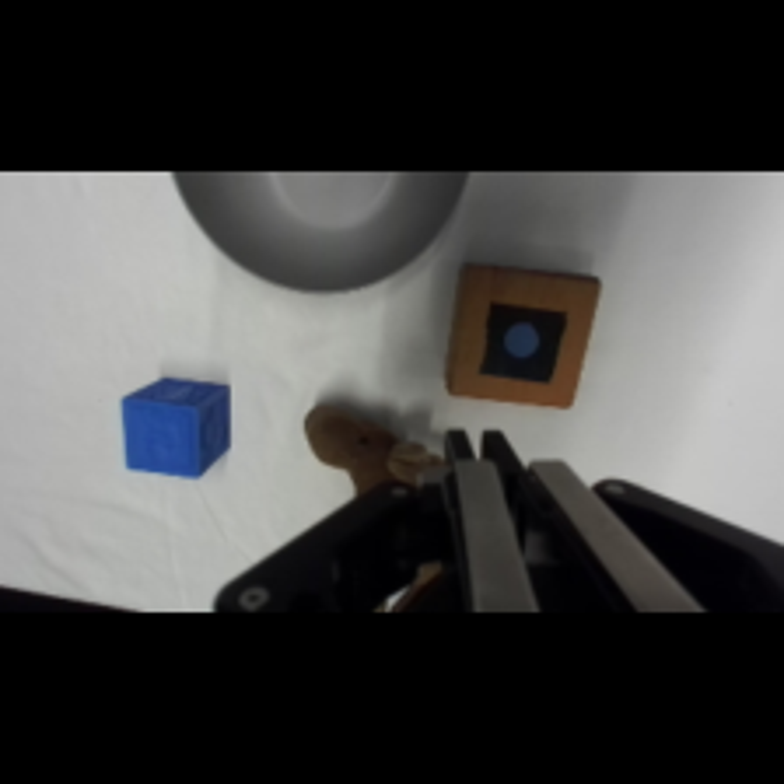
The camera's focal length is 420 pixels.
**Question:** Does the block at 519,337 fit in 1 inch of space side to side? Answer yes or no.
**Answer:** No.

